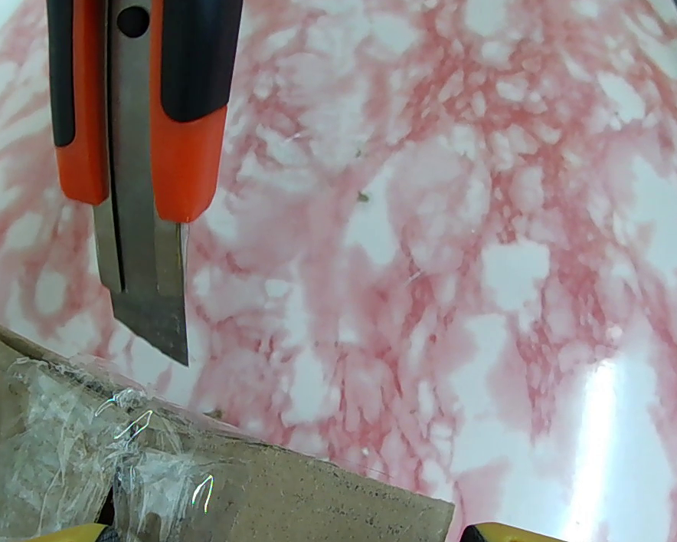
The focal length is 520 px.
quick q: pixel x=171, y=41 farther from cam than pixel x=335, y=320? no
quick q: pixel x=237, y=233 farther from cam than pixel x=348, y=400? yes
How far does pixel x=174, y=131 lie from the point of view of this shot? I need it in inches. Roughly 2.9 inches from the viewpoint.
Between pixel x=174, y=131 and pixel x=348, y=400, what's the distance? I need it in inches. 8.0 inches
